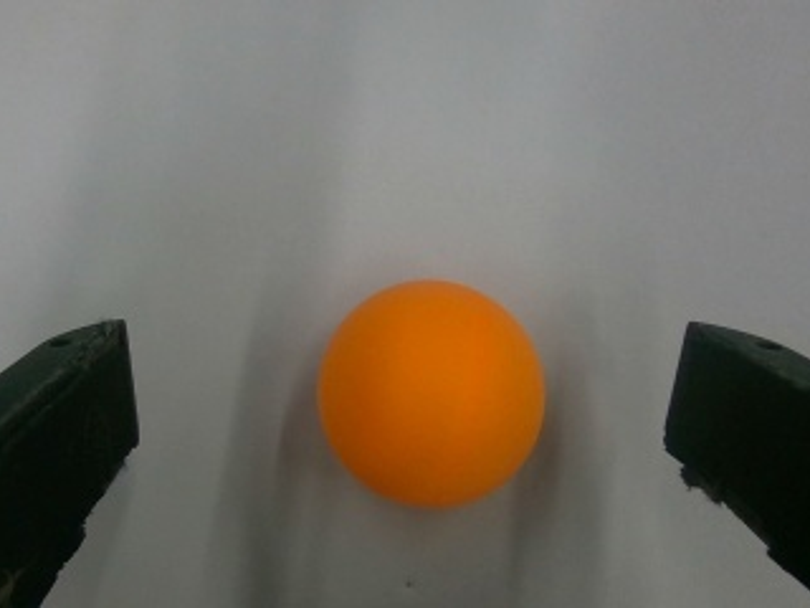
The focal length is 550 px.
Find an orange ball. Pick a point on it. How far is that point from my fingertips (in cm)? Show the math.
Where the fingertips would meet: pixel (398, 340), depth ≈ 11.4 cm
Orange ball: pixel (431, 386), depth ≈ 8.9 cm
Forward = object depth − fingertip depth = 8.9 − 11.4 = -2.5 cm
Right of the fingertips ≈ 0.3 cm
Down from the fingertips ≈ 0.6 cm
Distance = √(forward² + right² + down²) = √((-2.5)² + 0.3² + 0.6²) = 2.6 cm
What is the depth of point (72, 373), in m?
0.071
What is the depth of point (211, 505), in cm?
12.7
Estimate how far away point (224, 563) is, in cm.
12.5
